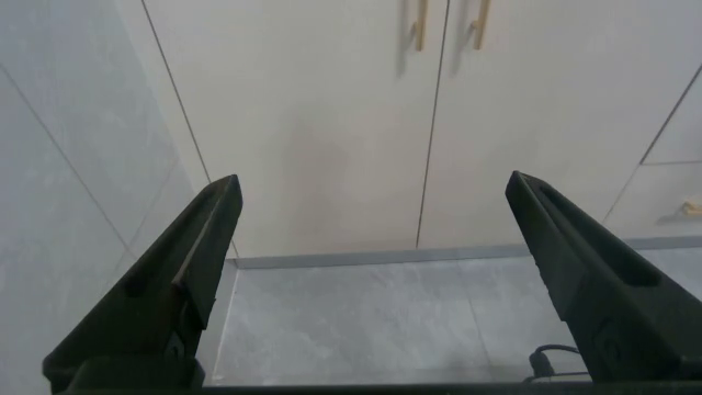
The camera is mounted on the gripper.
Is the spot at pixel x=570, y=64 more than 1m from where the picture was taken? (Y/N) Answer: N
